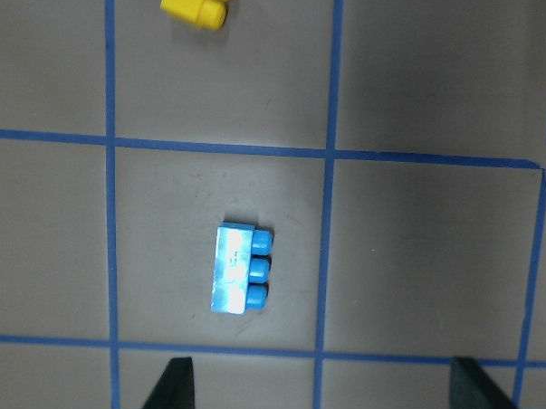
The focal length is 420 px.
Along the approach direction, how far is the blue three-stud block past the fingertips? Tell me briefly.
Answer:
Estimated 286 millimeters.
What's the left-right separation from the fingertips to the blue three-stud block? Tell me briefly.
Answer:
70 millimeters left or so.
